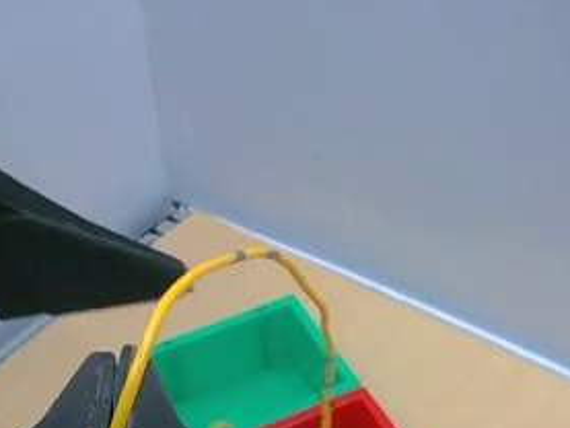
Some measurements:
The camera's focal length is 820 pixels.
**Of the two, the spot at pixel 243,418 and the spot at pixel 196,89, which one is farther back?**
The spot at pixel 196,89, by depth.

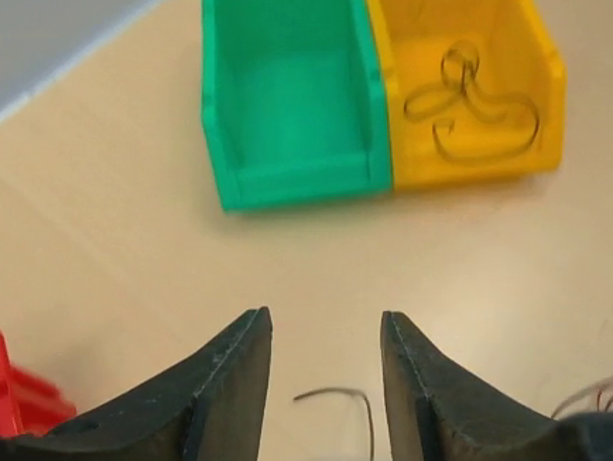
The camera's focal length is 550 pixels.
**Of the two, the spot at pixel 479,400 and the spot at pixel 360,92, which one is farther back?**
The spot at pixel 360,92, by depth.

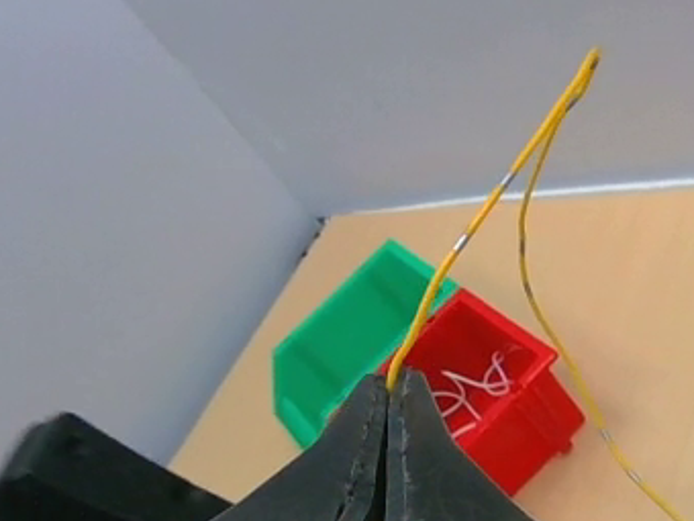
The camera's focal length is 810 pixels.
**Of the two, the spot at pixel 360,9 and the spot at pixel 186,213, which one is farther back?**
The spot at pixel 186,213, by depth.

